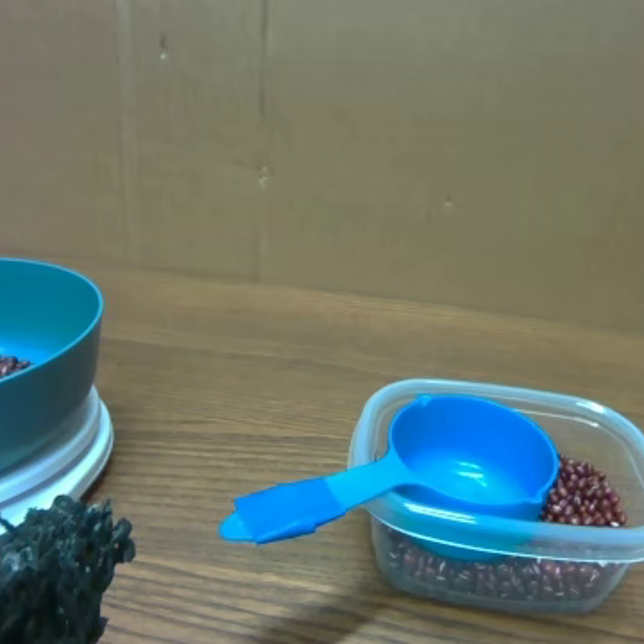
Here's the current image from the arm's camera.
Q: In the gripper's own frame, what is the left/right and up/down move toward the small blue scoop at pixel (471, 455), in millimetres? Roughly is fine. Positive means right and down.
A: (41, 137)
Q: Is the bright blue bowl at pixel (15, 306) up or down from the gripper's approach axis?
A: down
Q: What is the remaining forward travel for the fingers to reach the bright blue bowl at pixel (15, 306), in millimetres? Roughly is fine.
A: 267
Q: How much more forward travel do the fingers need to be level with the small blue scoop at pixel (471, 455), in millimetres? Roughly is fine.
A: 198
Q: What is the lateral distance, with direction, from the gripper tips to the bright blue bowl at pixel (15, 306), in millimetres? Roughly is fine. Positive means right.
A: -248
